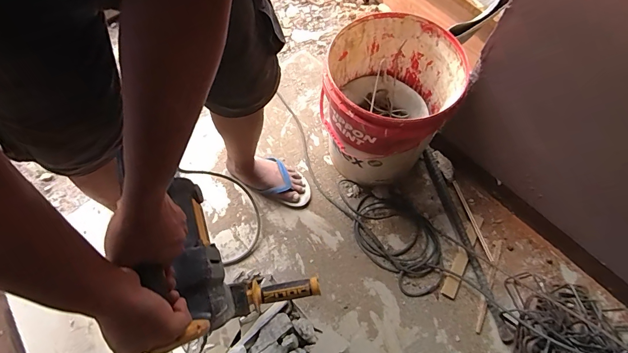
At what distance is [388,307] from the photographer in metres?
0.90

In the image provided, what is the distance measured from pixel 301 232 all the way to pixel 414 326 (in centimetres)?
38.0

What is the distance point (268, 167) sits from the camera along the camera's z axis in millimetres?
1012

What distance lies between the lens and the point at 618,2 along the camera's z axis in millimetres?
796

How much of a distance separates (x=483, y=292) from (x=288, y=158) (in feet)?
2.15

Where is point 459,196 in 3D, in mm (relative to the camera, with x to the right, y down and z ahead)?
(426, 59, 1016)

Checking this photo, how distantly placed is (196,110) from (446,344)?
84.5cm

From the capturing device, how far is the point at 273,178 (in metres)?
1.00

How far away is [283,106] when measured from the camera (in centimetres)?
116.7

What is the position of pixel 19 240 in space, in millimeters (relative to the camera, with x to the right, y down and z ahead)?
(-216, 47, 255)

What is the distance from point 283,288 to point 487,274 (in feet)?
1.91

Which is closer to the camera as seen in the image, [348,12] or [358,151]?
[358,151]

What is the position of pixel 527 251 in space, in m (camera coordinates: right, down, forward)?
(0.594, 0.209, 0.968)

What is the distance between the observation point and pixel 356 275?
3.063 ft

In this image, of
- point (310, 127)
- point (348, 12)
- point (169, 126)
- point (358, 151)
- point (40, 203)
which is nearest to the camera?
point (40, 203)

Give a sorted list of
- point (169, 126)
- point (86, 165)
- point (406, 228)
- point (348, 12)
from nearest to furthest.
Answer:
point (169, 126) < point (86, 165) < point (406, 228) < point (348, 12)

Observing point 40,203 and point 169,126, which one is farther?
point 169,126

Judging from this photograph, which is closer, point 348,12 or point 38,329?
point 38,329

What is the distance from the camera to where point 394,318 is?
890mm

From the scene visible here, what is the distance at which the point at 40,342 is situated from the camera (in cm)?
84.7

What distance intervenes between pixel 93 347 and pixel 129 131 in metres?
0.81

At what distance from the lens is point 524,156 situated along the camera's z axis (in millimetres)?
850

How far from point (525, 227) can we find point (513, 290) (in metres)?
0.19
